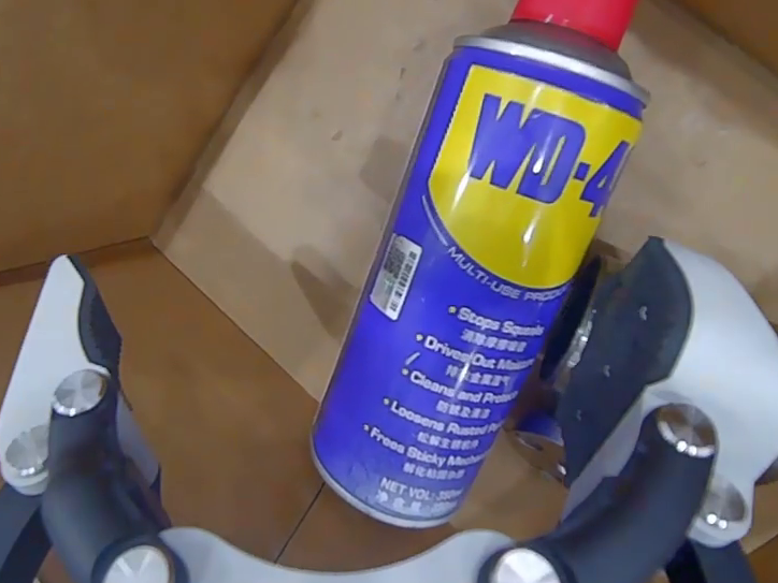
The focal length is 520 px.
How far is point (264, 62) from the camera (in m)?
0.224
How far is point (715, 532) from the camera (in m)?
0.068
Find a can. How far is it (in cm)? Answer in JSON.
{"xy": [532, 121], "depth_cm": 13.3}
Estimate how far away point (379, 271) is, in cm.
16.2
